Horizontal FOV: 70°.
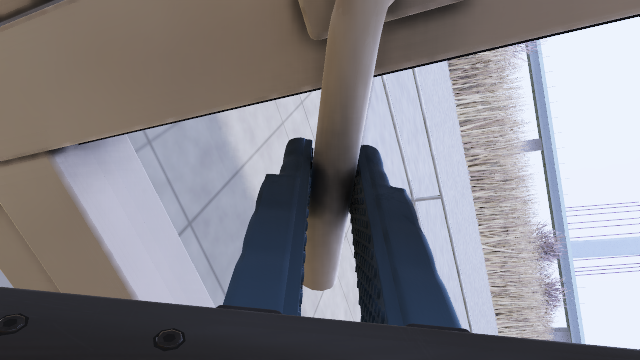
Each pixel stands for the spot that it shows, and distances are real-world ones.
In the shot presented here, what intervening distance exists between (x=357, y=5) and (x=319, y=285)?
0.394ft

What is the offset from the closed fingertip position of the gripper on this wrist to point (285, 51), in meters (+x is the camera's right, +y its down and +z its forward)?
(-0.021, -0.054, 0.004)

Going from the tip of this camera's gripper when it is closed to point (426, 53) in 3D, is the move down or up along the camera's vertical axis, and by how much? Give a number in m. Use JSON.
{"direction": "up", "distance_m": 0.048}

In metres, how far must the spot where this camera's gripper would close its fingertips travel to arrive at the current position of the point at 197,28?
0.093

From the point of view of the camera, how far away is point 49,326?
0.228 feet

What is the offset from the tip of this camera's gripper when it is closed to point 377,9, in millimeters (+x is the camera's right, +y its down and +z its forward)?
(14, -49, -61)

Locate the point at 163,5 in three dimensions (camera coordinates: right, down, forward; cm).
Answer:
(-7.5, -8.4, 21.8)

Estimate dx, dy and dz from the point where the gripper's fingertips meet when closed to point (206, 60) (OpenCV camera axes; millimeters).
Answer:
(-61, -53, 18)

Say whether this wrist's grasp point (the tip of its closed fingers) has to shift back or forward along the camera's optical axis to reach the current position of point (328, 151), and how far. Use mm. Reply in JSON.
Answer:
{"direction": "back", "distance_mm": 38}

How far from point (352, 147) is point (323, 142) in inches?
0.43

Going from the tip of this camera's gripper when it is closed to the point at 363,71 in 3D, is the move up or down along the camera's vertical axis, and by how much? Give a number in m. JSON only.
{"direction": "up", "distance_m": 0.030}

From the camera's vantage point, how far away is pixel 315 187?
18.1 centimetres

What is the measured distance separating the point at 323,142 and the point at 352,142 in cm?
1.1

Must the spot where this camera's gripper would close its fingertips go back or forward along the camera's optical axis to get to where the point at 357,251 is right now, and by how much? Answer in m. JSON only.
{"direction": "back", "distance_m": 0.052}

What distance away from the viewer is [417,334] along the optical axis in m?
0.077

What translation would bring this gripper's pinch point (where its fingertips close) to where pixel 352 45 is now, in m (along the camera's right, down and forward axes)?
(0.006, -0.038, -0.060)

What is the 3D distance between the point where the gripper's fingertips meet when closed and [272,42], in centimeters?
6.4

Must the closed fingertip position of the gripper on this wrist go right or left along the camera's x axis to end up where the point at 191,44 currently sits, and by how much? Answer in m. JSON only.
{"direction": "left", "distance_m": 0.068}

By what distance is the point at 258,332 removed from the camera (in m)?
0.073

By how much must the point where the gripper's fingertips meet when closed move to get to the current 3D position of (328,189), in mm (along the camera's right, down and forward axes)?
(-2, 10, -30)
